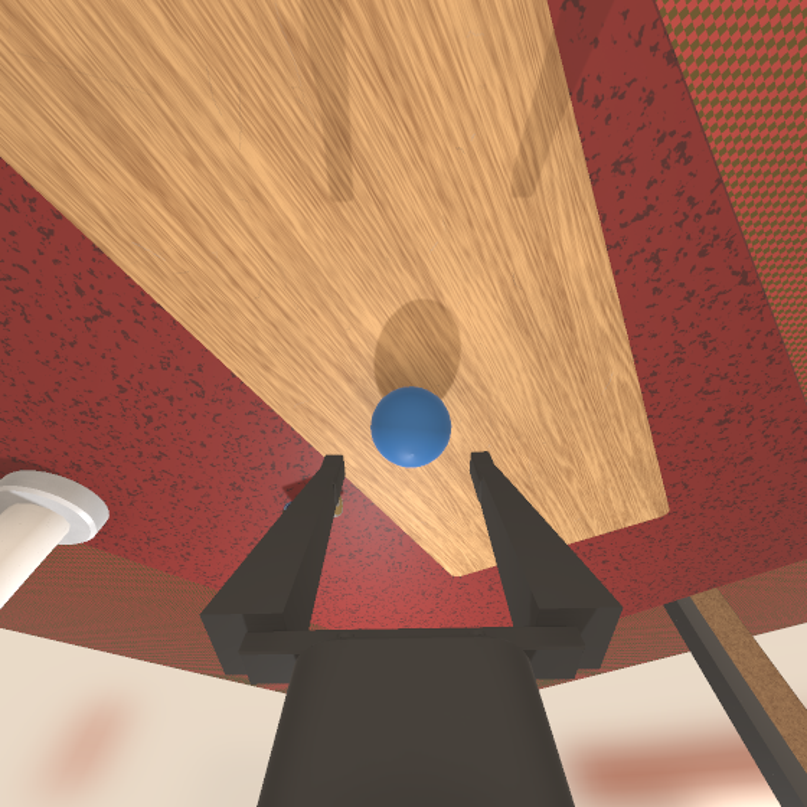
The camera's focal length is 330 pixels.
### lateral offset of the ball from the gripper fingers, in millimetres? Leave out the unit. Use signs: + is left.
-3

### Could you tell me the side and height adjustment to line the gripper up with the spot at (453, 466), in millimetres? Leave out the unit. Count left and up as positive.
-43, -74

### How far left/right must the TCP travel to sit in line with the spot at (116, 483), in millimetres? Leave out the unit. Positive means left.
+272

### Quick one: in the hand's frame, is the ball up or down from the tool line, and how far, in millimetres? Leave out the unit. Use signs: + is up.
+3

